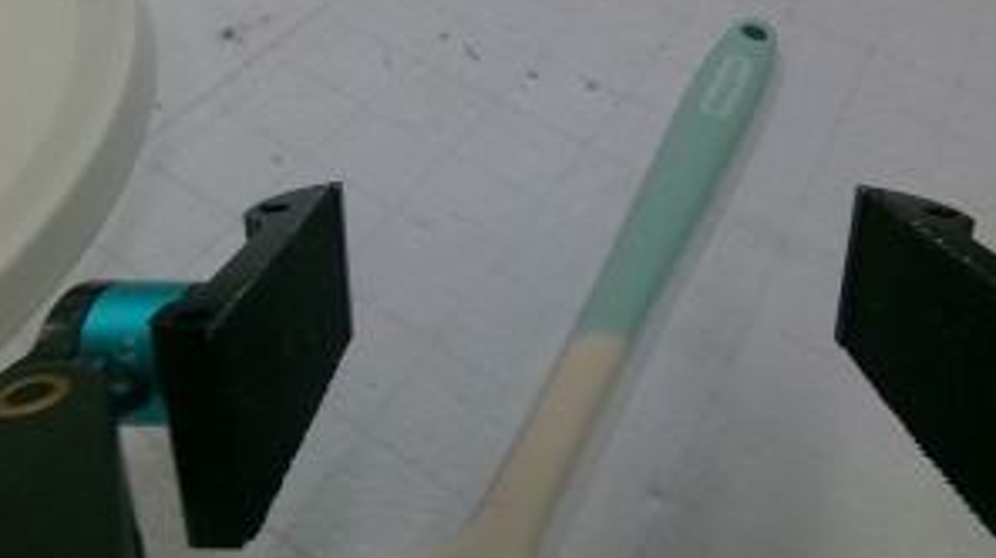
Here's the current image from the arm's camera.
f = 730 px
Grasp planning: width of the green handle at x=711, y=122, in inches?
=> Edge to edge, the green handle at x=711, y=122 spans 0.6 inches.
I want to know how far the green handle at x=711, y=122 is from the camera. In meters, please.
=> The green handle at x=711, y=122 lies at roughly 0.171 meters from the camera.
